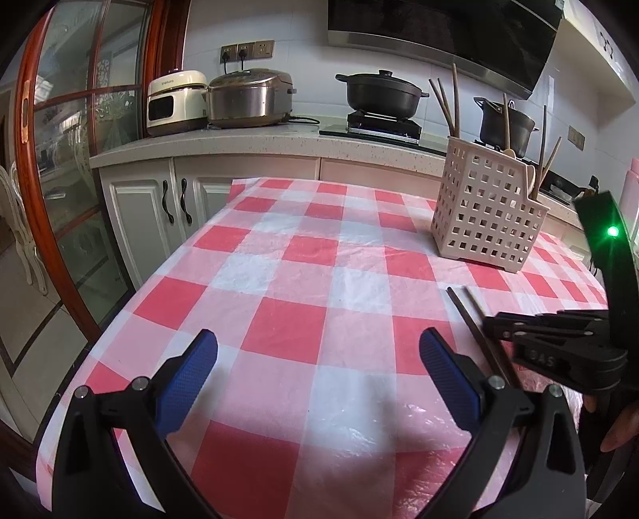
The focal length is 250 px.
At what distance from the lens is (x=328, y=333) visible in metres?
0.183

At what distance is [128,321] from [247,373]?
0.124 m

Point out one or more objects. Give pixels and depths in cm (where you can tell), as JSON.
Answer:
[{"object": "kitchen counter", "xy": [247, 140], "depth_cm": 46.0}, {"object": "rice cooker", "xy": [247, 98], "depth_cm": 58.6}, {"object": "chopsticks", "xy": [463, 308], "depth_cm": 21.0}, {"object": "white appliance", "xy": [175, 104], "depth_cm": 60.5}, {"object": "basket", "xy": [483, 212], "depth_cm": 24.2}, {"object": "wood-framed glass door", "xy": [60, 160]}]

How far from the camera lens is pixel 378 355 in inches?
6.62

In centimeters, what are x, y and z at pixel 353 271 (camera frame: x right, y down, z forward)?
(3.5, 0.9, 25.1)

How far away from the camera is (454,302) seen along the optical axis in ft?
0.714

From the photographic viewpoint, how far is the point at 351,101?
618 mm

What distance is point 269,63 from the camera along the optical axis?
2.615ft

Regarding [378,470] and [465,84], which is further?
[465,84]

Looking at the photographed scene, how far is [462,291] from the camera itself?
23.5cm

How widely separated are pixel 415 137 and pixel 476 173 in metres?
0.478

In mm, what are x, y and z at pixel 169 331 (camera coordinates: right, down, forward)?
(-120, 55, 167)

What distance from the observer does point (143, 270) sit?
77.0 centimetres

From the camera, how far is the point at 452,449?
10.4 centimetres

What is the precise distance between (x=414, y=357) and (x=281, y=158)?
1.512 ft

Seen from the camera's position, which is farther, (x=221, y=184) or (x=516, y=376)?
(x=221, y=184)

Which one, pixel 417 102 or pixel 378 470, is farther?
pixel 417 102

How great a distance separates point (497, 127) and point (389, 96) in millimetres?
385
